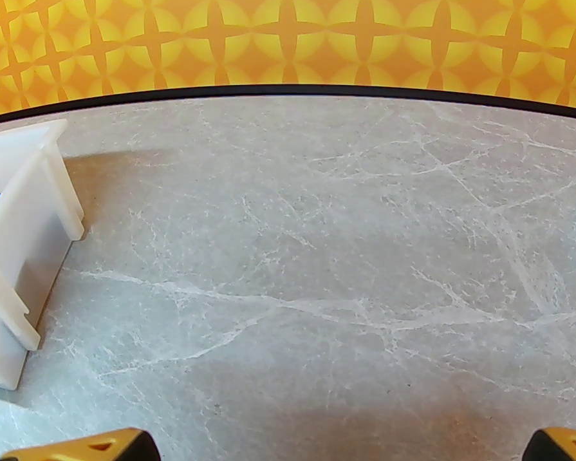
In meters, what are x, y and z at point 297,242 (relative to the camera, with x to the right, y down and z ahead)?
(0.006, 0.007, 0.262)

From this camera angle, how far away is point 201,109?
40.1 centimetres

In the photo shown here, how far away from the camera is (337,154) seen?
327mm

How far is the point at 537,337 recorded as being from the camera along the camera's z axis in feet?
0.645

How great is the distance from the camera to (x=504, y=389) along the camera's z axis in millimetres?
179

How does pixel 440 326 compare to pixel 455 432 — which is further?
pixel 440 326

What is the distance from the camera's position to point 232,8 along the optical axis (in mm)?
391

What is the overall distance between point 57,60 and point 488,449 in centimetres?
57.0

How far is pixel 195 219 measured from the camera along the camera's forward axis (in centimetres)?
28.4

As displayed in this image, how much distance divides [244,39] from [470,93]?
0.243 m

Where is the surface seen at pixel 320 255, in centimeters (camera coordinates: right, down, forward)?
(1.9, 1.5, 25.3)

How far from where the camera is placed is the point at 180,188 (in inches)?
12.18

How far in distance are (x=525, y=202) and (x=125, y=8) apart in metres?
0.433

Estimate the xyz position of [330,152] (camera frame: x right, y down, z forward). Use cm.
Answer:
(3.2, -5.9, 32.9)

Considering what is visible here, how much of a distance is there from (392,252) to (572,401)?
136mm

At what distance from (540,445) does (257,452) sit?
127 mm

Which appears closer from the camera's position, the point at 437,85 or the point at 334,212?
the point at 334,212

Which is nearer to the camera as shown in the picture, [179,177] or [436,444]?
[436,444]

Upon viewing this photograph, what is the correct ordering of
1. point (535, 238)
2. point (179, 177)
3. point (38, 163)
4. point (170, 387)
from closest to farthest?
point (170, 387) → point (38, 163) → point (535, 238) → point (179, 177)

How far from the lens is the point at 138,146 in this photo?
36.2 centimetres

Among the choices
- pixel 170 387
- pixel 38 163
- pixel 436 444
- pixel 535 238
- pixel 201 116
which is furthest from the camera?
pixel 201 116

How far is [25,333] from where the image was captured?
0.661 feet

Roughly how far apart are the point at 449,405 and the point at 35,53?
57.1 centimetres
